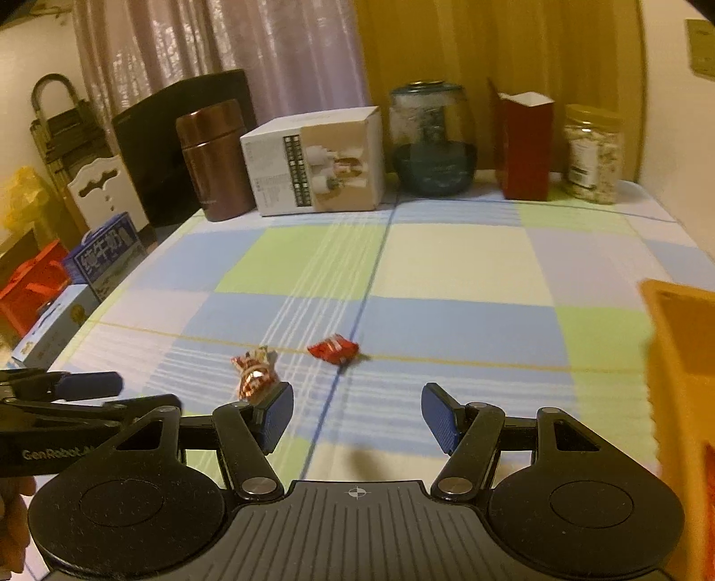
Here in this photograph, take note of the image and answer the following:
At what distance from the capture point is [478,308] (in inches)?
10.58

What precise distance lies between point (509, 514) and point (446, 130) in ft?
1.45

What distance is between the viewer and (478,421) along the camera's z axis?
8.3cm

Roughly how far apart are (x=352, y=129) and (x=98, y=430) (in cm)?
40.2

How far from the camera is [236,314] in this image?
316mm

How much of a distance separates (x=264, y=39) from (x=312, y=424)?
152.6 cm

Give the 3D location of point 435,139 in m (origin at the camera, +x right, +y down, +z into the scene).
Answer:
(0.105, -0.224, 0.390)

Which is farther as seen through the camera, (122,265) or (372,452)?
(122,265)

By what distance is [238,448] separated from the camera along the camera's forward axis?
70 millimetres

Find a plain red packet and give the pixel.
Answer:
[333,349]

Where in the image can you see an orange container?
(679, 357)

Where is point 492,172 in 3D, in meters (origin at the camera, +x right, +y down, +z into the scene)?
(0.230, -0.230, 0.495)

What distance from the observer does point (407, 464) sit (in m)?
0.18

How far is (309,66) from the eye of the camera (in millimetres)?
1112

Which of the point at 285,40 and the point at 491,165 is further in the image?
the point at 285,40

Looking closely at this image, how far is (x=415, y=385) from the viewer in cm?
22.3

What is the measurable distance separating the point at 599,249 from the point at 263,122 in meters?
1.45

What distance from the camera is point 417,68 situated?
42.1cm

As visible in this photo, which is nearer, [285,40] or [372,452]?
[372,452]
